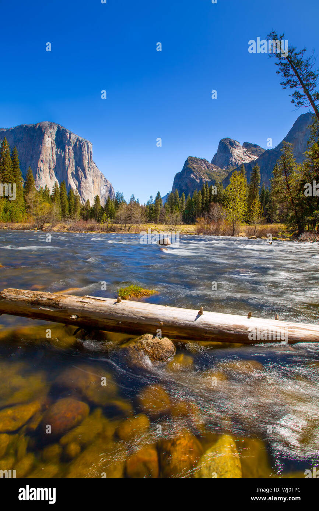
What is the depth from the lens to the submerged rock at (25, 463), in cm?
210.4
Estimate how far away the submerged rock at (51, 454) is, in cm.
222.7
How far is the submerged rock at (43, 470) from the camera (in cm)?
207.6
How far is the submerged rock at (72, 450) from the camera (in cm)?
225.4
